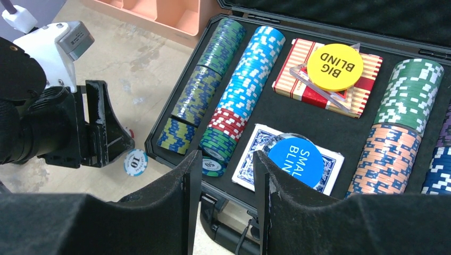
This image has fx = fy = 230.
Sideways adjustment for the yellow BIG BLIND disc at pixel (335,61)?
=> Right by 10.3 centimeters.
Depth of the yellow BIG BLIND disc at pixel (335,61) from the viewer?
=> 21.9 centimeters.
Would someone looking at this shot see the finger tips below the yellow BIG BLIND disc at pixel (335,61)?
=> Yes.
